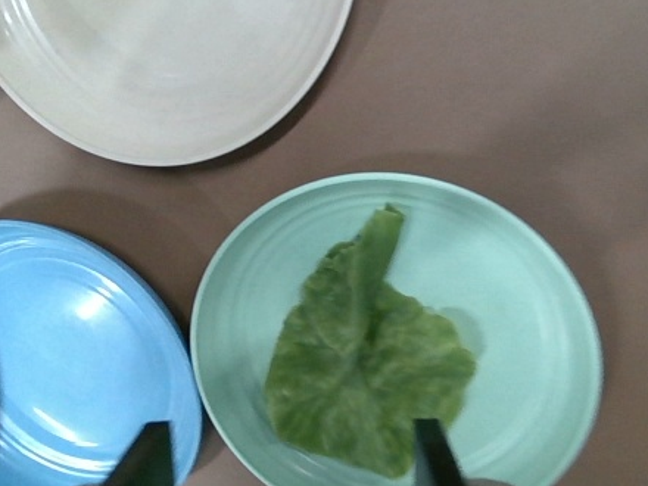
[request] Who's farther from the camera here, the spot at pixel column 65, row 236 or the spot at pixel column 555, row 346?
[reply] That's the spot at pixel column 65, row 236.
[request] How far do you reckon the spot at pixel column 65, row 236 is from the spot at pixel column 396, row 81? Answer in centimeters. Roughly is fine.
[reply] Roughly 19 centimeters in a straight line.
[request] Camera-to-spot at pixel column 551, row 226 range? Answer in centimeters. Roughly is fine.
[reply] It's 26 centimeters away.
[request] Depth reading at the spot at pixel column 561, row 209? Answer in centimeters. Roughly is fine.
[reply] Roughly 26 centimeters from the viewpoint.
[request] What is the depth value of the spot at pixel column 569, row 417? Answer in centimeters. Roughly is fine.
[reply] The depth is 27 centimeters.
[request] What's the depth of the spot at pixel column 279, row 6 in this frame? Answer in centimeters. Roughly is fine.
[reply] The camera is 25 centimeters from the spot at pixel column 279, row 6.
[request] Depth reading at the spot at pixel column 396, row 81? Answer in centimeters. Roughly is fine.
[reply] Around 26 centimeters.
